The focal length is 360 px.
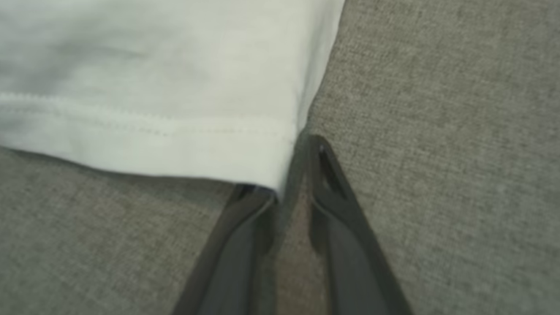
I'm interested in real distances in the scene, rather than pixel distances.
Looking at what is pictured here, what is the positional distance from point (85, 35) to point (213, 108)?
1.60 inches

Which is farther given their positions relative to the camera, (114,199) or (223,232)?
(114,199)

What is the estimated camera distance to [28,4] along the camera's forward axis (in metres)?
0.088

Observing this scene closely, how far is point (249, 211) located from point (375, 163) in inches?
1.42

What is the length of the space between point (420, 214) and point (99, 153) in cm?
8.4

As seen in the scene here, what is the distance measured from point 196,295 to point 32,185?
7.6 centimetres

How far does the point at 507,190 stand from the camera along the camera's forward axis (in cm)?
8.5

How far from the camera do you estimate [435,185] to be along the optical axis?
8.8cm

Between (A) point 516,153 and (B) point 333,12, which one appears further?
(B) point 333,12

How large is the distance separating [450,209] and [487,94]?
1.39 inches

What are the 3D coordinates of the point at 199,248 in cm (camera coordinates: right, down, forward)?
(-2.0, 2.2, 9.1)

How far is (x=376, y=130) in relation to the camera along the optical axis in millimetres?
96

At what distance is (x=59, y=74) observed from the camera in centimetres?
9.7

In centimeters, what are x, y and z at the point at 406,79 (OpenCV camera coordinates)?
(3.6, -2.2, 10.2)

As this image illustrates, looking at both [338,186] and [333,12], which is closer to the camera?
[338,186]

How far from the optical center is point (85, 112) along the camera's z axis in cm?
9.9

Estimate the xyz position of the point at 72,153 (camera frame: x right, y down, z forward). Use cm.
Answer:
(-5.9, -0.1, 10.1)

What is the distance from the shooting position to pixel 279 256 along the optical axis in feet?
0.285

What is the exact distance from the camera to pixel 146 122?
0.095m

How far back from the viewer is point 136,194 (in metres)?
0.100

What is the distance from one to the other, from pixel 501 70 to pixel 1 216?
150mm
